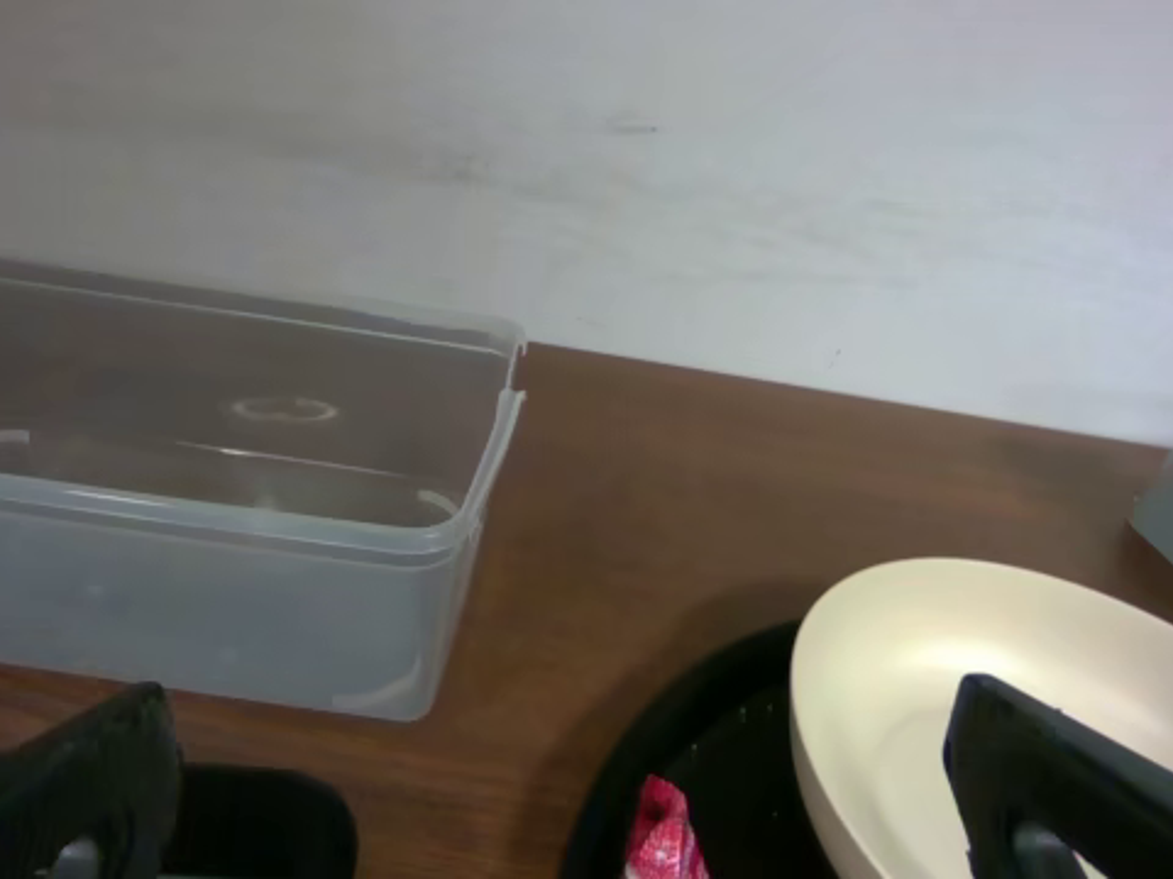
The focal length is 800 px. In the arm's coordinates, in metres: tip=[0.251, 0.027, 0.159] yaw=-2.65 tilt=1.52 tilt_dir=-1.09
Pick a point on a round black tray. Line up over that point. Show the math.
Round black tray: pixel (705, 741)
Spot straight below the gripper: below the picture
Offset right in the picture ≈ 0.075 m
Offset up in the picture ≈ 0.142 m
Picture right, in the arm's axes = (cos(yaw), sin(yaw)) = (cos(-2.65), sin(-2.65)) = (-0.882, -0.472)
Picture up, in the arm's axes = (-sin(yaw), cos(yaw)) = (0.472, -0.882)
Move = offset right × picture right + offset up × picture up = 0.075 × (-0.882, -0.472) + 0.142 × (0.472, -0.882) = (0.001, -0.161) m
Goal = tip + move = (0.251, 0.027) + (0.001, -0.161) = (0.252, -0.134) m
Distance to move = √(0.001² + (-0.161)²) = 0.161 m
Lined up already (within 0.02 m)? 0.161 ≥ 0.02, so no
